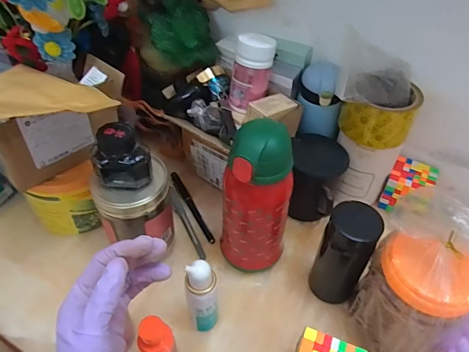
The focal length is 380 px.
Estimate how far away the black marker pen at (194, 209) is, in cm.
56.6
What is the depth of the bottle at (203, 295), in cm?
41.0
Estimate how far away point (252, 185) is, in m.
0.413
